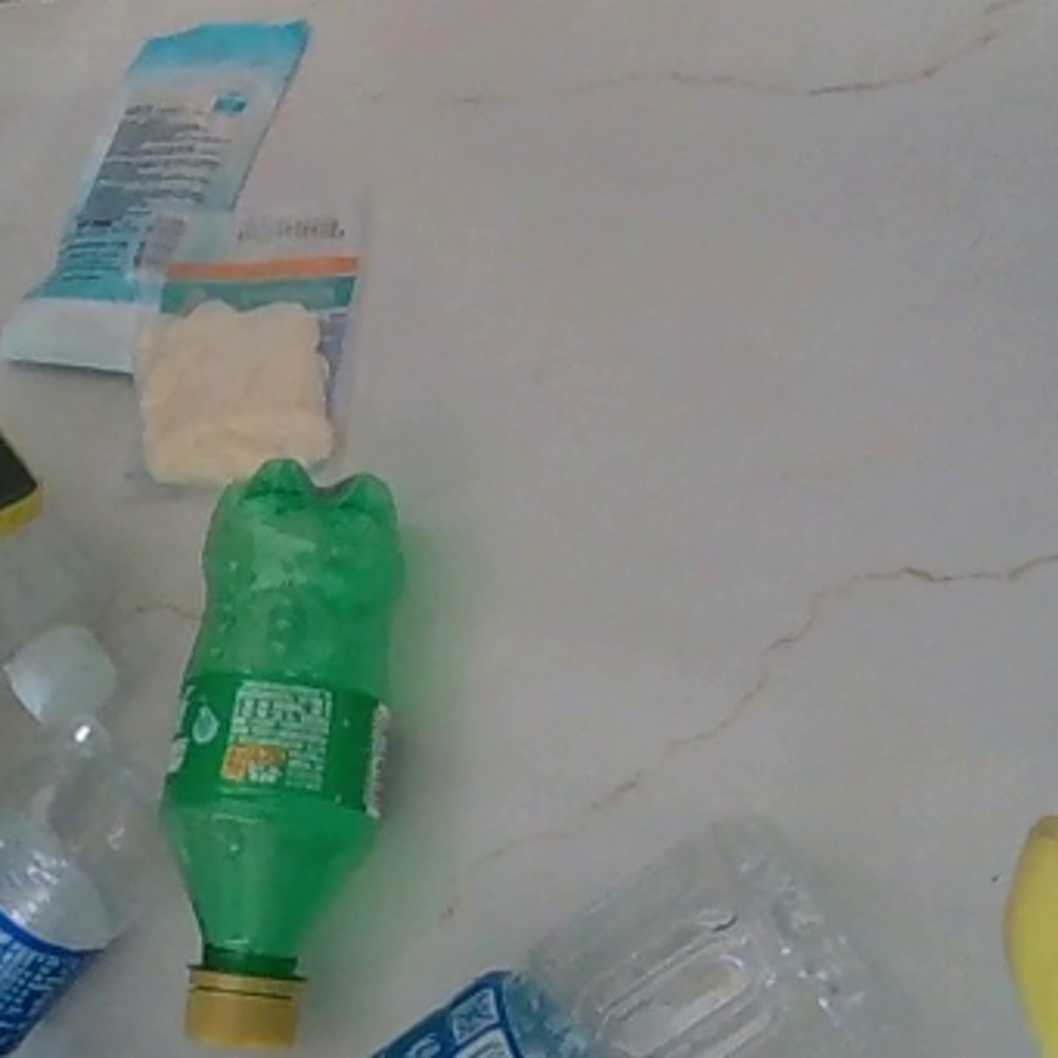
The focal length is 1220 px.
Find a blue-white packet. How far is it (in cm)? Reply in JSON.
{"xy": [200, 94], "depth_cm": 52.8}
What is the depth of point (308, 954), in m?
0.35
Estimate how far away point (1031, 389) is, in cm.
33.4
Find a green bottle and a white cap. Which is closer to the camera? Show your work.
Green bottle: pixel (277, 755), depth ≈ 32.2 cm
White cap: pixel (63, 671), depth ≈ 38.4 cm
Compare the depths: 32.2 < 38.4
Closer to the camera: green bottle
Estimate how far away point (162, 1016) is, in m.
0.36
